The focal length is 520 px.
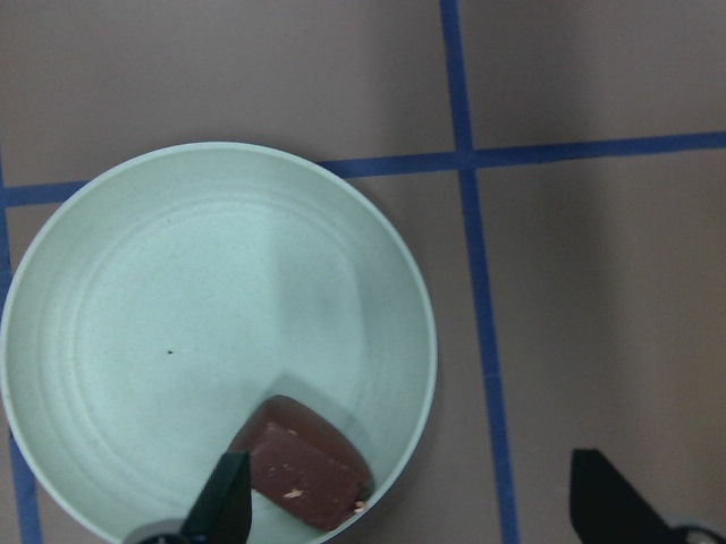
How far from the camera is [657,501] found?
290 mm

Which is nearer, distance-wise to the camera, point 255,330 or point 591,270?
point 255,330

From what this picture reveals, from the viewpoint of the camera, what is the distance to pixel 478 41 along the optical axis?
28.2 centimetres

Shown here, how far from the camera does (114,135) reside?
0.861 ft

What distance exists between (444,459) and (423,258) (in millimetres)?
107

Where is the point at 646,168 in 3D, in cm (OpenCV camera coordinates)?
(15.5, -5.7, 29.1)

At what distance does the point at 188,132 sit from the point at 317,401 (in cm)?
15.2

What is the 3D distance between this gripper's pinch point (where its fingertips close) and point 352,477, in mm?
79

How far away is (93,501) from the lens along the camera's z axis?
9.56 inches

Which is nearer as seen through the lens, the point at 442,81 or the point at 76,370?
the point at 76,370

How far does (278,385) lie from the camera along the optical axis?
26.7 cm

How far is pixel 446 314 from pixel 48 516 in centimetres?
22.4

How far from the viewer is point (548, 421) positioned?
0.932 ft

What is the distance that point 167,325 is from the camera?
261 mm

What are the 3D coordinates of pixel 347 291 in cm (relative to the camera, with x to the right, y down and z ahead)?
(-1.0, 1.1, 26.9)

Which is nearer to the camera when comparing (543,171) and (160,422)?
(160,422)

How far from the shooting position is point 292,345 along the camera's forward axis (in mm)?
267

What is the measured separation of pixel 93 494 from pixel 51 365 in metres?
0.064

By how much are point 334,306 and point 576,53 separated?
19.2 cm

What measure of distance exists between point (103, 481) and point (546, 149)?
0.281 m

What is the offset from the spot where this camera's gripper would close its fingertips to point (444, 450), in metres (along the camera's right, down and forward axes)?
(0.029, 0.037, 0.118)

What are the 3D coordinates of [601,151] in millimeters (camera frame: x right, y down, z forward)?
(129, -66, 289)

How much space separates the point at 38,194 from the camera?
25.9 cm

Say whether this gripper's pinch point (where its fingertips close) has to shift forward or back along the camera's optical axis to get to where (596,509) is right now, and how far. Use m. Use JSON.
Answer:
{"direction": "back", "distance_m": 0.031}

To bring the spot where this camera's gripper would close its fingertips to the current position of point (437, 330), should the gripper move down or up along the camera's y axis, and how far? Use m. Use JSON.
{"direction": "up", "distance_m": 0.027}
